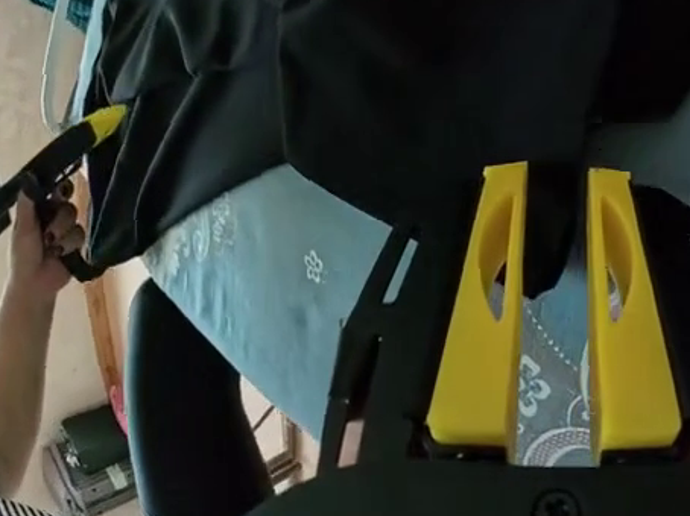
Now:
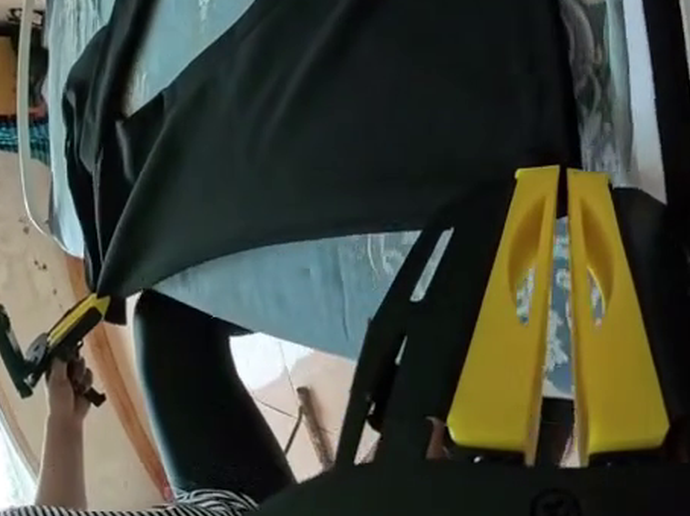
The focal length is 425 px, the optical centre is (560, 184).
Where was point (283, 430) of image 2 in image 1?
[256, 399]
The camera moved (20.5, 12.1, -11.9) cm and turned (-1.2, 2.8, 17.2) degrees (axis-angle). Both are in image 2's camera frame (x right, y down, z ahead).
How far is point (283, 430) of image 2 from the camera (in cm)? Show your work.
In image 1: (256, 399)
Lens distortion: too large to triangulate
Depth ≈ 141.7 cm
